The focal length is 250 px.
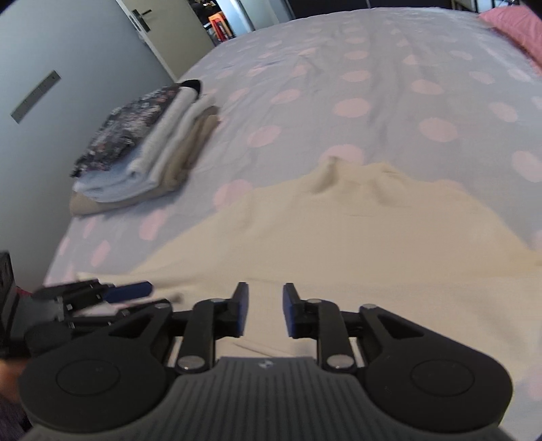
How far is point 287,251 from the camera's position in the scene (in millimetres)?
325

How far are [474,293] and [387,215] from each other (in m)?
0.149

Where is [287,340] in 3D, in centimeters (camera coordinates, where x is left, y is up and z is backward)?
(-2.1, -12.3, -25.9)

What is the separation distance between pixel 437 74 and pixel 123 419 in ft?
2.269

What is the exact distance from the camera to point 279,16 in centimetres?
169.4

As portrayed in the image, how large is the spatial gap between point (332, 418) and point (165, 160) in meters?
0.491

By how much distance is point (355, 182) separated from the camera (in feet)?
1.114

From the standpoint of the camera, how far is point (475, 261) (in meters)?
0.218

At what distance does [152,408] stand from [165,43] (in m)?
2.441

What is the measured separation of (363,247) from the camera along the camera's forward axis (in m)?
0.287

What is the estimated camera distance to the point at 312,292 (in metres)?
0.281

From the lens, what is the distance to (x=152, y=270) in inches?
15.82

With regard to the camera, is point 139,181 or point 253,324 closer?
point 253,324

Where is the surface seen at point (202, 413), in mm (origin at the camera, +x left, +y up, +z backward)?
(13, -36, -39)

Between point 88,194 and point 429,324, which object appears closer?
point 429,324

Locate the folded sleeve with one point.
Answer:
[373, 299]

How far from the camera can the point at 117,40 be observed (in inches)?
50.35

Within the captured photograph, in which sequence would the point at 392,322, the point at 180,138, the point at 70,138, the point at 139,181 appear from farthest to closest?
1. the point at 70,138
2. the point at 180,138
3. the point at 139,181
4. the point at 392,322
